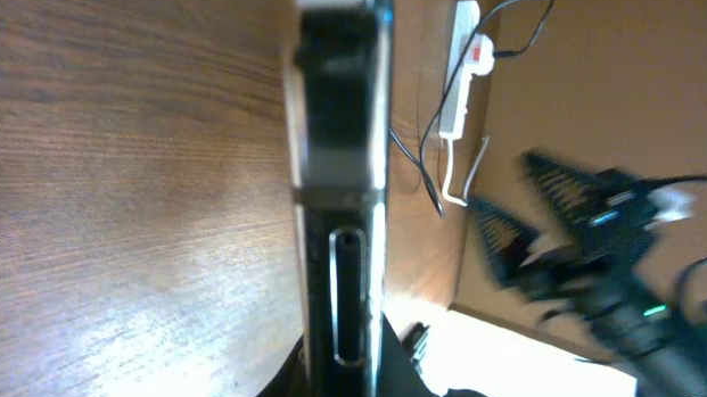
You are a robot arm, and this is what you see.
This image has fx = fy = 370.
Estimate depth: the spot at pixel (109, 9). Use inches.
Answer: 5.8 inches
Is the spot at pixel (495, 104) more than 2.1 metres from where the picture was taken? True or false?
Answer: false
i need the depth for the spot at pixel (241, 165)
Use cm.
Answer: 22.5 centimetres
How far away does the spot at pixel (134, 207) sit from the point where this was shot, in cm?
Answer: 17.1 centimetres
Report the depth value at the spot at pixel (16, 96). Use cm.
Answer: 12.8 centimetres
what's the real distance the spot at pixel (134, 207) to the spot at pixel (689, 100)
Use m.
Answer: 0.959 metres
